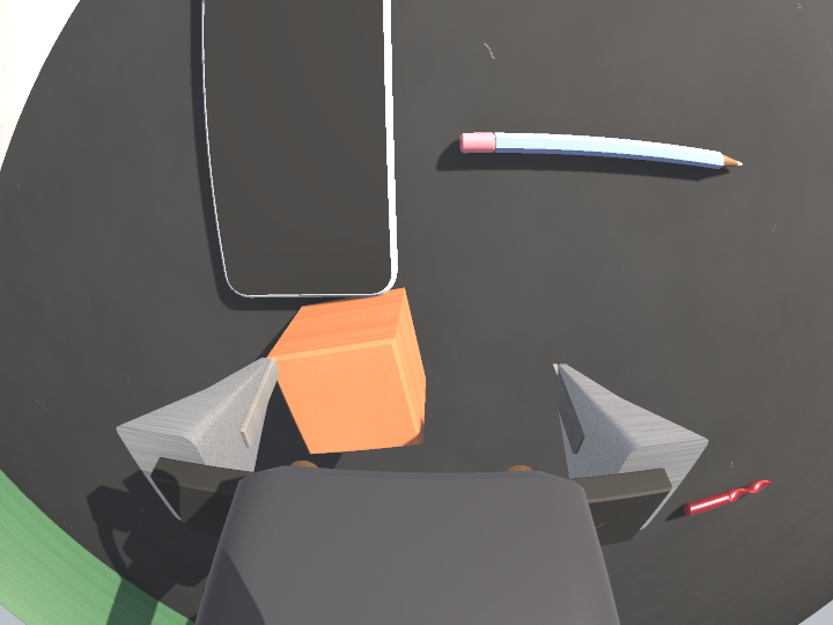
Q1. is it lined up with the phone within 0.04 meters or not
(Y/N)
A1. N.

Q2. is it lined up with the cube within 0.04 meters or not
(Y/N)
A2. Y.

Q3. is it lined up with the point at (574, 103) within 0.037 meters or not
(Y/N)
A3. N.

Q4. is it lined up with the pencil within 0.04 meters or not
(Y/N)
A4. N.

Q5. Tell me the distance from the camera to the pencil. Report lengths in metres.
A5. Approx. 0.139 meters.

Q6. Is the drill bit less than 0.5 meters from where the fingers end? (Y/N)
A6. Y.

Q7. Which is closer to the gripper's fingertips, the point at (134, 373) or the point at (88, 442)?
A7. The point at (134, 373).

